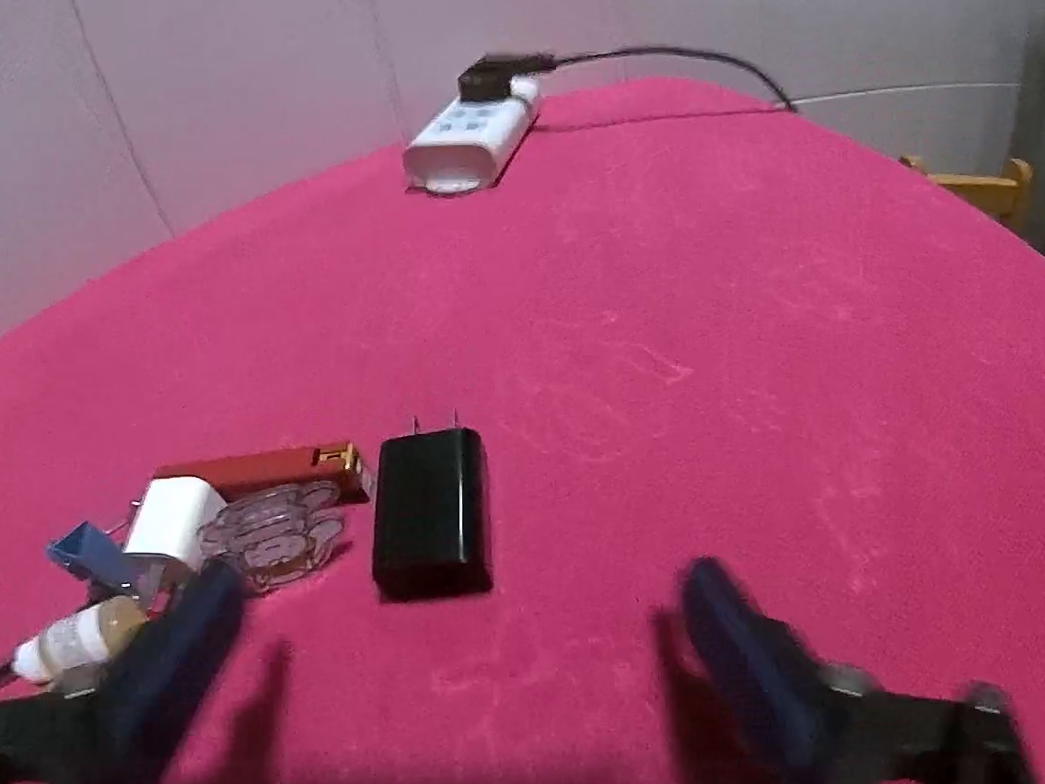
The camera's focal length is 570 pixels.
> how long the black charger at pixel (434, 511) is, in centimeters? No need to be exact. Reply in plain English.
close to 5 cm
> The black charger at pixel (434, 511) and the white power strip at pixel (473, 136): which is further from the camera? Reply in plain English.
I'd go with the white power strip.
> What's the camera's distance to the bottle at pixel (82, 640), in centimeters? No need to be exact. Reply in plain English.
It's 13 cm away.
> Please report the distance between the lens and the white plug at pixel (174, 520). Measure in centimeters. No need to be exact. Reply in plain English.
That's 15 cm.
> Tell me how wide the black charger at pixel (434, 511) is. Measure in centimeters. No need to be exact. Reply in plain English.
3 cm or so.
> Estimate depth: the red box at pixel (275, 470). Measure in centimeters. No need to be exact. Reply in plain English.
Close to 17 cm.
